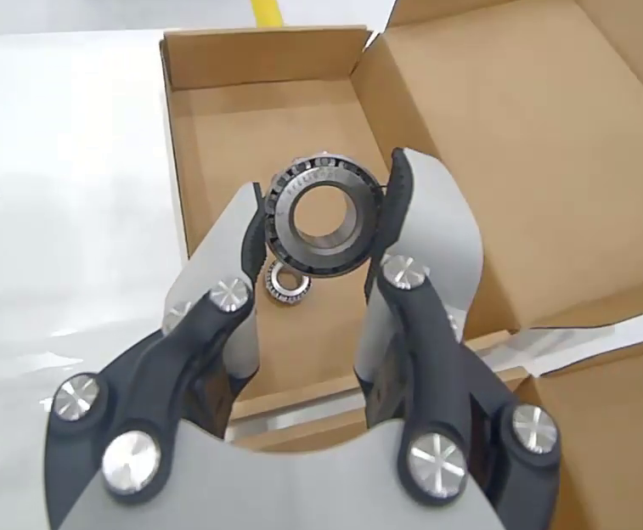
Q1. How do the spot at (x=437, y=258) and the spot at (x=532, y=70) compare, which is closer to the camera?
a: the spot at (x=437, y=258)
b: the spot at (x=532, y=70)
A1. a: the spot at (x=437, y=258)

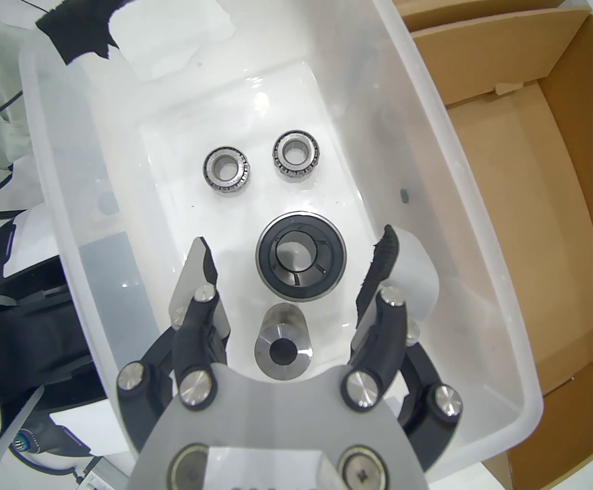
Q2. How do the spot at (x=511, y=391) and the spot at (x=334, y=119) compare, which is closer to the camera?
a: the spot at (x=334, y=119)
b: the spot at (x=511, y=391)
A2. b: the spot at (x=511, y=391)

